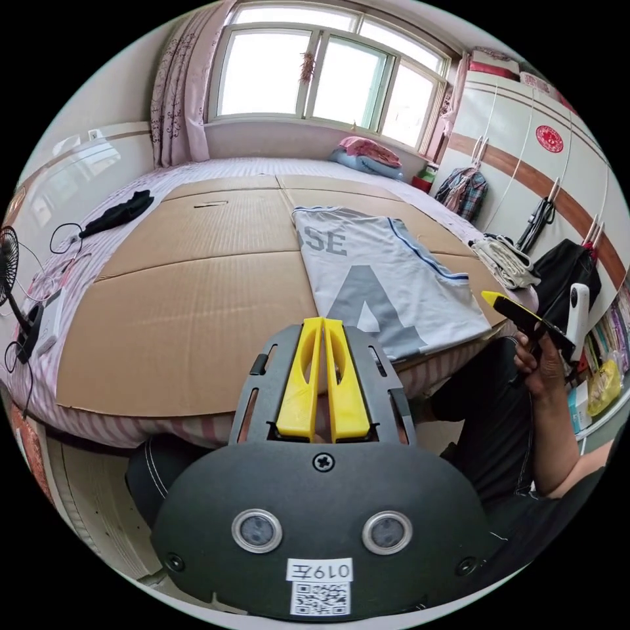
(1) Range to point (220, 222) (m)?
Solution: approximately 0.56 m
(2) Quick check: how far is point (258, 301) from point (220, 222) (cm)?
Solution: approximately 44 cm
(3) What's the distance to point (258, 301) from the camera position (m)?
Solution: approximately 0.37 m
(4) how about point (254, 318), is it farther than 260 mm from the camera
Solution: yes
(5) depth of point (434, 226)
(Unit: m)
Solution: approximately 0.89 m
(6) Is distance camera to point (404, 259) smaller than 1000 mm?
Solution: yes
